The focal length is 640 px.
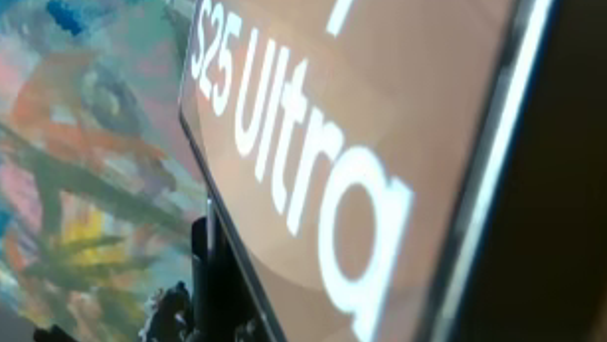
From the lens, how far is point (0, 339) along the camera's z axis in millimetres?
351

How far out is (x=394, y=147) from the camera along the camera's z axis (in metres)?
0.03

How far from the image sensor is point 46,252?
1.29 metres

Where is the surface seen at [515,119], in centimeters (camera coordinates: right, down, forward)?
(0.8, -0.2, 2.7)

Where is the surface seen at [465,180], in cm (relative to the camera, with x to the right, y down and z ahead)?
(0.7, 0.0, 2.9)

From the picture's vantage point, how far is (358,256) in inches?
1.43

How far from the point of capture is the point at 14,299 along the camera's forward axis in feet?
4.72

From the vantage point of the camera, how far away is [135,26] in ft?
2.86

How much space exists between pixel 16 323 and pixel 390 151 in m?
0.38

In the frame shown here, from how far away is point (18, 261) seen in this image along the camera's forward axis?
4.382ft

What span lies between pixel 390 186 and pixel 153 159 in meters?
1.06

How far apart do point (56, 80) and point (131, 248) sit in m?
0.41

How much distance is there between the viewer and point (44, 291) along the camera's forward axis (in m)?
1.40

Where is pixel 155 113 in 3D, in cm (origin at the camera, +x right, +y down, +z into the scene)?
(-23.5, -9.0, 98.9)

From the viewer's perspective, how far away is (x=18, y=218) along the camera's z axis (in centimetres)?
123.0

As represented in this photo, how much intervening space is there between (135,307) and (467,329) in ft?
4.72
